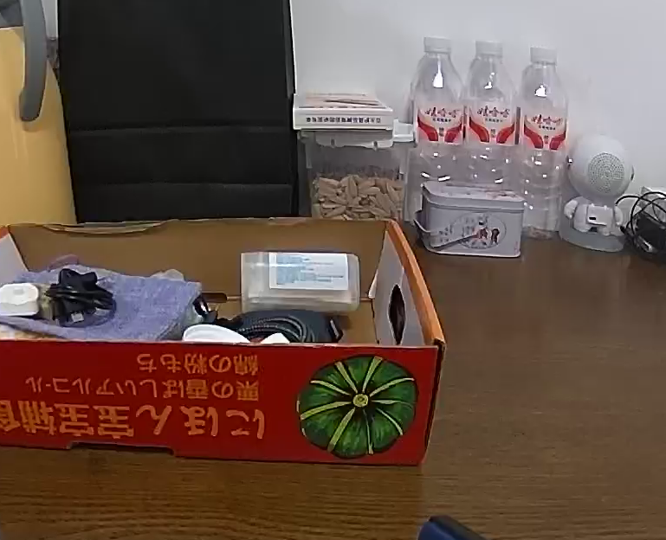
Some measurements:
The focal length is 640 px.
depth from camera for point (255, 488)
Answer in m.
Roughly 0.30 metres.
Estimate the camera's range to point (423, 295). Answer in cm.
Roughly 36 centimetres.
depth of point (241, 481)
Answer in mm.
Roughly 310 millimetres.
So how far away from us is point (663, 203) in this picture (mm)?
Roughly 717 millimetres.
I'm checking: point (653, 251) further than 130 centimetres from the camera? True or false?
False.
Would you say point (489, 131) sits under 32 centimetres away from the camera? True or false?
False.
